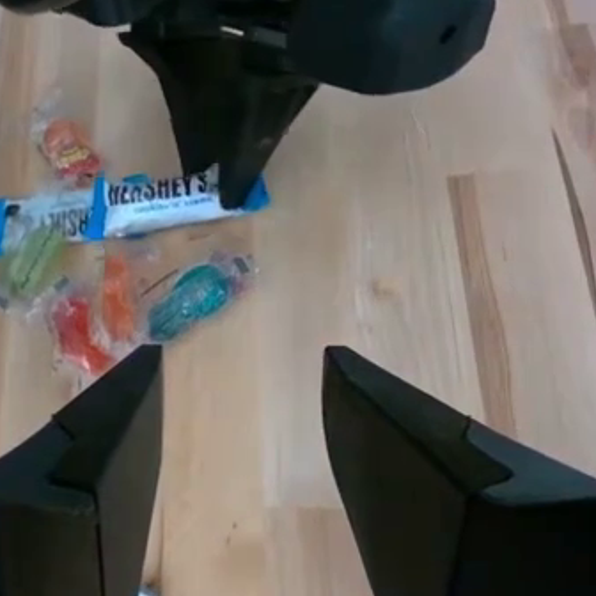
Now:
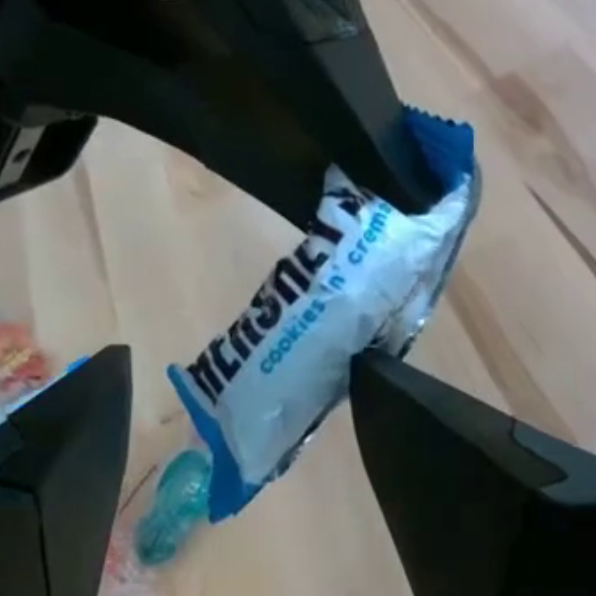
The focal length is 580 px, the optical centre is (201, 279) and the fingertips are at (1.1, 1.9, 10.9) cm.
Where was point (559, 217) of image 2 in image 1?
[567, 164]
